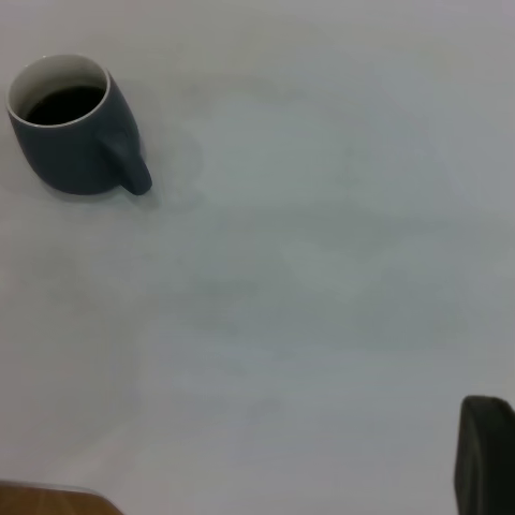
> How wide is the cup from the gripper's point of view in inches? Format: JSON
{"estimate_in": 3.6}
> Range to the coffee in inches? Format: JSON
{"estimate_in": 21.5}
